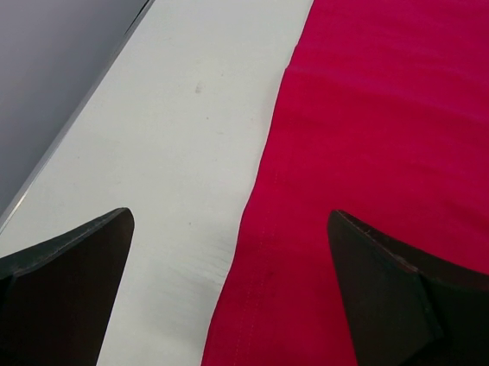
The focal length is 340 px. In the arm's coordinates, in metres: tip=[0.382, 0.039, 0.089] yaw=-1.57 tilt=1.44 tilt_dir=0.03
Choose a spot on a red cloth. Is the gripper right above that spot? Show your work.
Red cloth: pixel (396, 131)
Going straight down, the gripper lands at: (251, 265)
Error right in the picture ≈ 0.101 m
Error up in the picture ≈ 0.084 m
Picture right, in the arm's axes = (cos(yaw), sin(yaw)) = (cos(-1.57), sin(-1.57)) = (0.001, -1.000)
Picture up, in the arm's axes = (-sin(yaw), cos(yaw)) = (1.000, 0.001)
Move = error right * picture right + error up * picture up = 0.101 * (0.001, -1.000) + 0.084 * (1.000, 0.001) = (0.084, -0.101) m
New position = tip + move = (0.382, 0.039) + (0.084, -0.101) = (0.466, -0.062) m
Distance to move = sqrt(0.084^2 + (-0.101)^2) = 0.131 m
Lined up (within 0.02 m)? 0.131 >= 0.02, so no
